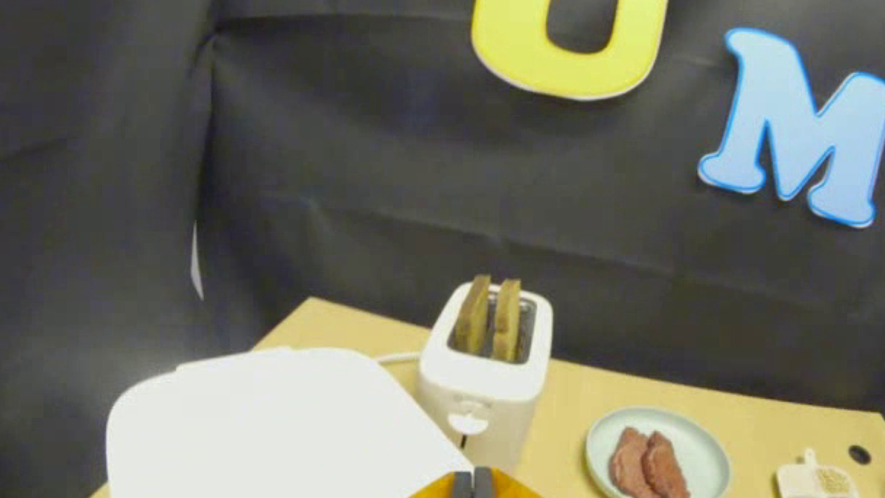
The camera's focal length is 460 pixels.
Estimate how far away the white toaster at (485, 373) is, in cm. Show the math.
Real size ≈ 13.7 cm
Endpoints: (421, 352), (540, 391)
Size in the image = √((540 − 421)² + (391 − 352)²) = 125 px
Distance = focal length × real size / size in the image = 460 × 13.7 / 125 = 50.4 cm
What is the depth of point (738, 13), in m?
0.56
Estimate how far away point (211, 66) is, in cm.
76.2
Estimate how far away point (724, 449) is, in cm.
55.8
